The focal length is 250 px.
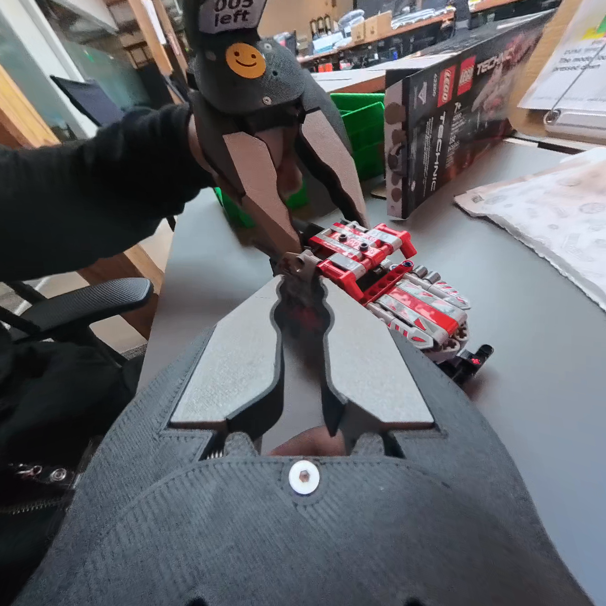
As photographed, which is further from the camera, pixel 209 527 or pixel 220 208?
pixel 220 208

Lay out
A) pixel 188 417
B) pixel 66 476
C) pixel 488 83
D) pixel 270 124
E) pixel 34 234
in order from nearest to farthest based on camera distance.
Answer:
pixel 188 417 < pixel 270 124 < pixel 66 476 < pixel 34 234 < pixel 488 83

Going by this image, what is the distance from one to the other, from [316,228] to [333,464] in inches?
6.09

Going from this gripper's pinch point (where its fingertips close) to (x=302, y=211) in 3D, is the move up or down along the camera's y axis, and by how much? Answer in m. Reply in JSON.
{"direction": "up", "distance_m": 0.130}

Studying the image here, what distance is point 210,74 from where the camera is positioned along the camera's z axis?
0.519 feet

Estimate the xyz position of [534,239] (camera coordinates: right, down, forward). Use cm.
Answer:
(21.4, -5.8, 23.5)

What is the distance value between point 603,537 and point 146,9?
5.852 meters

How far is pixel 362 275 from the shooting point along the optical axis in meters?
0.152

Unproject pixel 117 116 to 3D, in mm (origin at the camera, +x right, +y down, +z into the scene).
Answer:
(-836, -840, 1146)

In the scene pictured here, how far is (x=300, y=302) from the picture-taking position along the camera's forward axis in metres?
0.179

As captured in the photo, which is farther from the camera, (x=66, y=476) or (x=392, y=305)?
(x=66, y=476)

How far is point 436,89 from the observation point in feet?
0.855

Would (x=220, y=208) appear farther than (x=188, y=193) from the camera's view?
Yes

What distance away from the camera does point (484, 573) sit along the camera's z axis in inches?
1.54

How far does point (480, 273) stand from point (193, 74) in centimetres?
26.9

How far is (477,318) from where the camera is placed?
0.202 meters

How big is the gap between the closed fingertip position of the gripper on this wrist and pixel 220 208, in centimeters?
40.8

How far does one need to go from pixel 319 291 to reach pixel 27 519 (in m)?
0.267

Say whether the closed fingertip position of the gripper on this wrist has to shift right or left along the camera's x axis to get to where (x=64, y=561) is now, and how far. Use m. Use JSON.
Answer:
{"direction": "left", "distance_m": 0.039}

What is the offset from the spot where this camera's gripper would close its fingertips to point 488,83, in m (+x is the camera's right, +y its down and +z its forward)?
(0.232, -0.260, 0.165)

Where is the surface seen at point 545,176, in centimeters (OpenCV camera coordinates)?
(27.9, -14.5, 29.2)

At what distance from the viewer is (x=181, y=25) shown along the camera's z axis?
4.176 meters

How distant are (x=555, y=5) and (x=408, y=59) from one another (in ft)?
6.718

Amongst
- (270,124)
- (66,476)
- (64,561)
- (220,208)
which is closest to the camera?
(64,561)

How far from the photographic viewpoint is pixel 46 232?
0.263m

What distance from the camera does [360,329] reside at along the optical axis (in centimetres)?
9.5

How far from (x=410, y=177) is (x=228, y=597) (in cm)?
34.4
